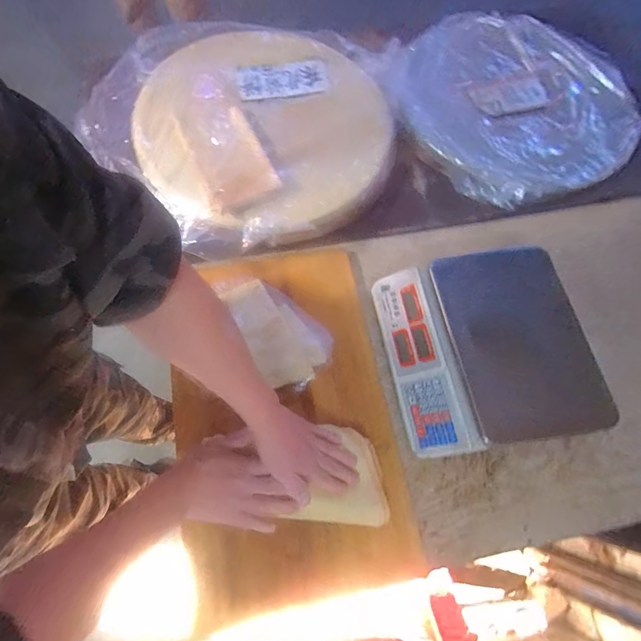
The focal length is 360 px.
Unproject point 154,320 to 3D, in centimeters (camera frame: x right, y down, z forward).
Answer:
(-16.5, 0.0, 35.2)

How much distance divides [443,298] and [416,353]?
0.109m

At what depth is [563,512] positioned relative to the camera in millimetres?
653

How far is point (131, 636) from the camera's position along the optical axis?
1.118 meters

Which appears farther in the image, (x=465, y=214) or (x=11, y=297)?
(x=465, y=214)

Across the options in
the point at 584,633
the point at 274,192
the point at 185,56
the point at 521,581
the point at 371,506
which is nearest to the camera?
the point at 371,506

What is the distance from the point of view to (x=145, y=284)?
0.303 metres

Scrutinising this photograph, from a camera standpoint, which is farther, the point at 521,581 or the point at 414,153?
the point at 521,581

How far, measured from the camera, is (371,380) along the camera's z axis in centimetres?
67.7

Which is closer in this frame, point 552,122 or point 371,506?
point 371,506

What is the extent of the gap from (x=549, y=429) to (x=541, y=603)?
1033mm

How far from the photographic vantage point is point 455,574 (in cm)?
144.2

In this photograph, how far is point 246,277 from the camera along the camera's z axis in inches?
26.98

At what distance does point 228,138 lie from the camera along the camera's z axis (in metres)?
0.733

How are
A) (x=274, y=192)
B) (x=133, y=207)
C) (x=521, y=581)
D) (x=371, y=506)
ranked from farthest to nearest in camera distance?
(x=521, y=581), (x=274, y=192), (x=371, y=506), (x=133, y=207)

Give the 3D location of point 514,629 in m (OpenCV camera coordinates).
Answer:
(0.621, 0.992, 1.216)

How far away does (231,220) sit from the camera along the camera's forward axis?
0.686 meters

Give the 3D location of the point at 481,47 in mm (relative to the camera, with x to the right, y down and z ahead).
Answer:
(430, -731, 997)

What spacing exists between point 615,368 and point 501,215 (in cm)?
39.8

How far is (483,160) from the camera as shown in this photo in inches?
34.61

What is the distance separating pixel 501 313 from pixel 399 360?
190 mm

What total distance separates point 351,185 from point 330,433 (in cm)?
47.6

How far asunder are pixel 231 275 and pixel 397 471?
0.457 metres
